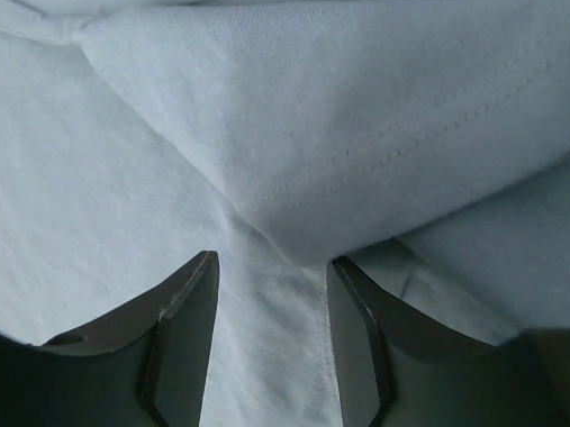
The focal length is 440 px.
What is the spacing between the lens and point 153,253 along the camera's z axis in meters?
0.210

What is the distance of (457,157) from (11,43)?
0.755 ft

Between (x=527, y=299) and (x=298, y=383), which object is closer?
(x=527, y=299)

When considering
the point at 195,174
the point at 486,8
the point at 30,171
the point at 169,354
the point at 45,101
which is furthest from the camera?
the point at 30,171

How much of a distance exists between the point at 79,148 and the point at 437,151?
0.177 meters

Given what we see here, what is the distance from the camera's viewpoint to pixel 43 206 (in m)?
0.248

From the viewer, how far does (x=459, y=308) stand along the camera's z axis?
141mm

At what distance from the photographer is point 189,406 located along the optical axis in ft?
0.344

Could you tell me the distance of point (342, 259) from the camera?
137 mm

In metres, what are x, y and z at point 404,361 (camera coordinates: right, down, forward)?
(0.017, 0.021, 0.063)

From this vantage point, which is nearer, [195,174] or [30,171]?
[195,174]

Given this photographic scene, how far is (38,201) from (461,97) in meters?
0.233

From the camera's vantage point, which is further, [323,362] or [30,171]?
[30,171]

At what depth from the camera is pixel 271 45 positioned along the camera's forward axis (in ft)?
0.442

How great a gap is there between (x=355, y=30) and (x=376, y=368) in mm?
90

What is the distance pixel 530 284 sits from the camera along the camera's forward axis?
0.413 ft

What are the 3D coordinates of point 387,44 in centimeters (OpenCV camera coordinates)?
(2.8, -4.6, 11.9)

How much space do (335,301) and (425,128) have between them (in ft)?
0.182

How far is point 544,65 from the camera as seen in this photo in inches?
4.08

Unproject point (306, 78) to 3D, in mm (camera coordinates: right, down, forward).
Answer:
(6, -41, 132)

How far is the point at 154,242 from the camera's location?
0.681 ft

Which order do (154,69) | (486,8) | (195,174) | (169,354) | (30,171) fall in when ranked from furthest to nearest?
(30,171) > (195,174) > (154,69) > (486,8) > (169,354)

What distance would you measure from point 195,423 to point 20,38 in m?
0.212
